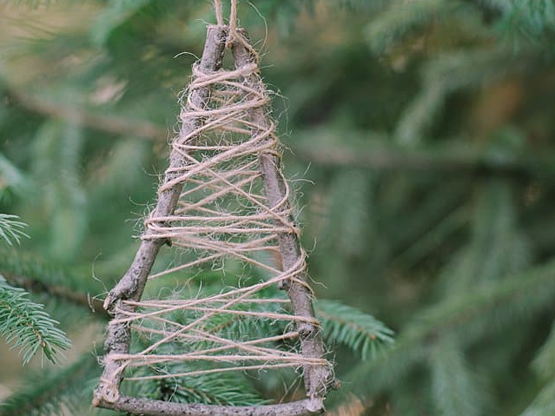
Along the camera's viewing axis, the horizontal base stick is 355 mm out.
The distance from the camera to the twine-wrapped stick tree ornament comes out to 351 mm.
